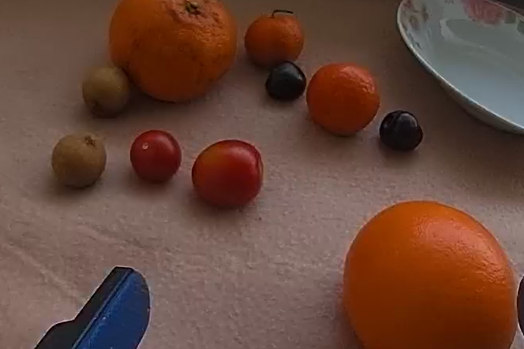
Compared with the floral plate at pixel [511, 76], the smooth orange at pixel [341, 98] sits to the left in the photo.
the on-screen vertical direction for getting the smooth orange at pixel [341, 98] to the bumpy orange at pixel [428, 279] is down
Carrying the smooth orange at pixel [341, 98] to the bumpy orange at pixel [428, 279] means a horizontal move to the right in the frame.
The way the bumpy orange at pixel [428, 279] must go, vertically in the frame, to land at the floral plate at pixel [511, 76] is up.
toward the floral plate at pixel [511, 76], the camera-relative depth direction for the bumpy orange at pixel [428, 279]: farther
